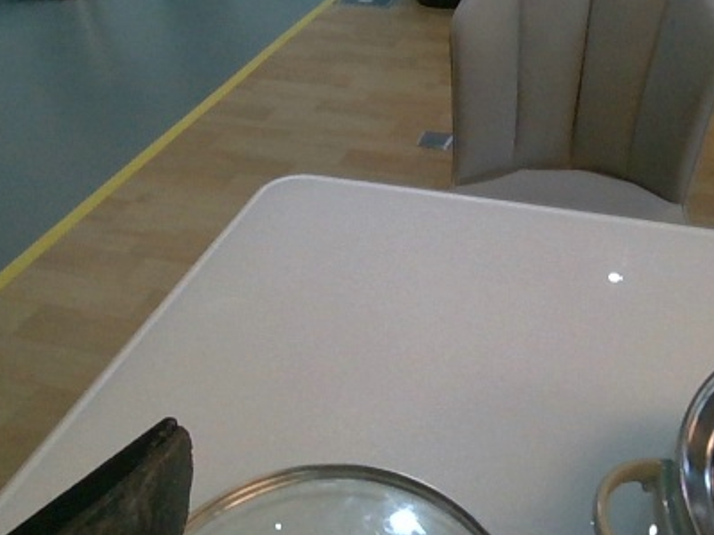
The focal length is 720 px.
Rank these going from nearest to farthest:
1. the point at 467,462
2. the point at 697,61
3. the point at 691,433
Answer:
the point at 691,433
the point at 467,462
the point at 697,61

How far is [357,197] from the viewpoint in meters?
0.81

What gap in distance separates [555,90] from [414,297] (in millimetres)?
846

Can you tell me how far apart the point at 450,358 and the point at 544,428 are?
103 millimetres

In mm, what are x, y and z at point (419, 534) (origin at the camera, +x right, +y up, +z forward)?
(40, -170, 446)

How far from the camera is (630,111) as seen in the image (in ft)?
4.30

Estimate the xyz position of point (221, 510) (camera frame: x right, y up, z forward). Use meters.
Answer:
(-0.088, -0.160, 0.470)

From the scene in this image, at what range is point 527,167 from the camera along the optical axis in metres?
1.44

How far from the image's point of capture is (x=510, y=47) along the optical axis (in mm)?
1296

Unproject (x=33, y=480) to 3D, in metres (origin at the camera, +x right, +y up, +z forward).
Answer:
(-0.224, -0.148, 0.507)

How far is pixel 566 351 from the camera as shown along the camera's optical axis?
0.58 metres

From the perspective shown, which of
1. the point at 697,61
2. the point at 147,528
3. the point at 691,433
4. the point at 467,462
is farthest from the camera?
the point at 697,61

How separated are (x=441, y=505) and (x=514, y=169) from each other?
3.505 feet

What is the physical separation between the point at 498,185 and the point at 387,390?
898mm

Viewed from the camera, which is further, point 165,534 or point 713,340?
point 713,340

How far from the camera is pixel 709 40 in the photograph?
1143 millimetres

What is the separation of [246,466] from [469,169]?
978 millimetres

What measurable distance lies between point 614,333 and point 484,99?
0.81 metres

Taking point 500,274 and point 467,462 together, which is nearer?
point 467,462

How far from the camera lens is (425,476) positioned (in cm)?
48.7

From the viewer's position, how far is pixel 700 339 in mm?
583

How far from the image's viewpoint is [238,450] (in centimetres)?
52.0

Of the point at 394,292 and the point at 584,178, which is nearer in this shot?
the point at 394,292
